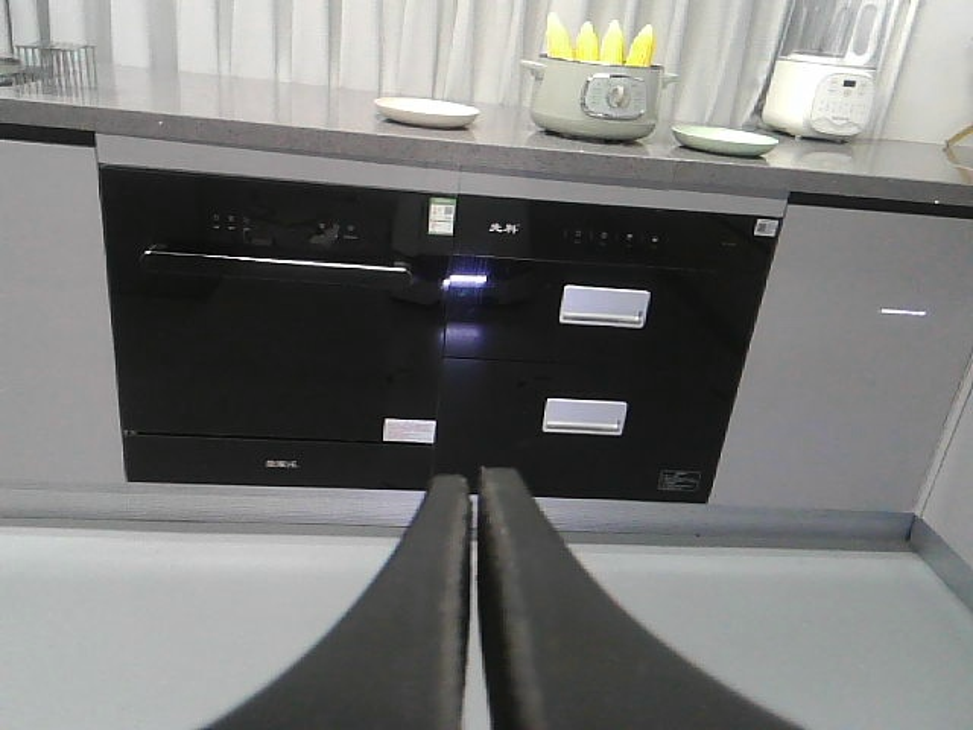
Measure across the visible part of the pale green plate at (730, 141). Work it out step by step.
Physical size ≈ 18.2 cm
Opposite edges: (672, 135), (774, 147)
Apparent size = √((774 - 672)² + (147 - 135)²) = 103 px
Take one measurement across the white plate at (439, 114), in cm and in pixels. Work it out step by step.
Physical size ≈ 17.9 cm
Opposite edges: (375, 107), (475, 118)
Apparent size = √((475 - 375)² + (118 - 107)²) = 101 px
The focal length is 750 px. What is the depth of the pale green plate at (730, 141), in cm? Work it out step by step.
Depth = focal length × physical size / apparent size = 750 × 18.2 / 103 = 132.5 cm
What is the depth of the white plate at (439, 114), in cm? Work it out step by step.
Depth = focal length × physical size / apparent size = 750 × 17.9 / 101 = 132.9 cm
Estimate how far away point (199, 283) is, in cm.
130.7
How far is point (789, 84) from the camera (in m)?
1.736
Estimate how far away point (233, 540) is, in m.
1.505
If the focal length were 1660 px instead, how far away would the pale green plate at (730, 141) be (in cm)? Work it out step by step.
Depth = focal length × physical size / apparent size = 1660 × 18.2 / 103 = 293.3 cm
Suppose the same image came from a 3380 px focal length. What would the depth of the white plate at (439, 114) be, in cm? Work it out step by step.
Depth = focal length × physical size / apparent size = 3380 × 17.9 / 101 = 599.0 cm
